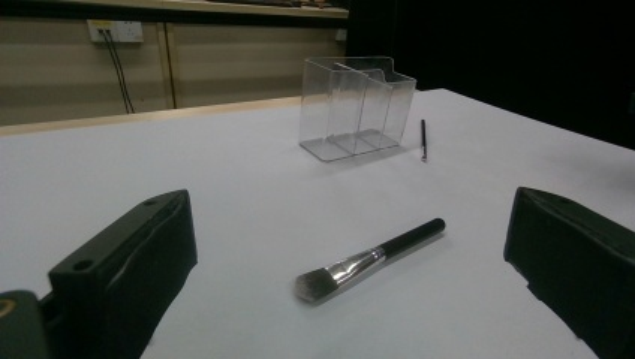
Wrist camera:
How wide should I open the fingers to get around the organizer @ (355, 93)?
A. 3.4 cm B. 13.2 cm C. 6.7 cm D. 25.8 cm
B
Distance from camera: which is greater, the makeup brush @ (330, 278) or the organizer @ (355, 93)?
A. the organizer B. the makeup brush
A
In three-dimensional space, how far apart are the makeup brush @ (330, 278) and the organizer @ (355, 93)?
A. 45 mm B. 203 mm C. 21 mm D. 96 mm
B
